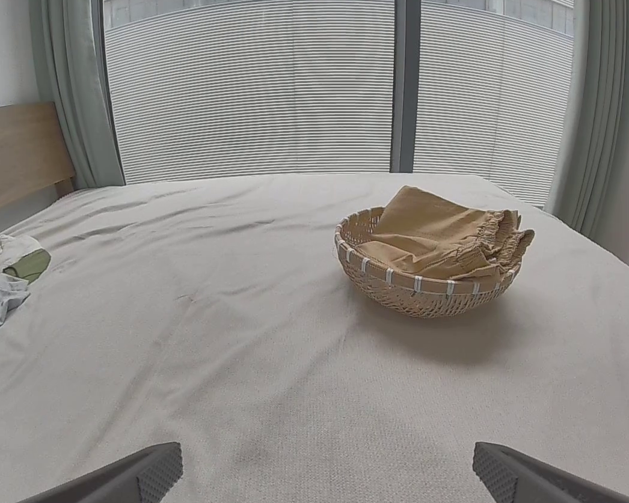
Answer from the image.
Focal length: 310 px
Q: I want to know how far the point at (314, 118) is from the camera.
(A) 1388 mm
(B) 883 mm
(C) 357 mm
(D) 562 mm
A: (A)
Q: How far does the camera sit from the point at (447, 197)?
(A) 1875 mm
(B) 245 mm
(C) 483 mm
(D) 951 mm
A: (D)
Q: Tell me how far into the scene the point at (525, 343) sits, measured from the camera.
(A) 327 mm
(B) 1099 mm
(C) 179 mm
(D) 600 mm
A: (A)
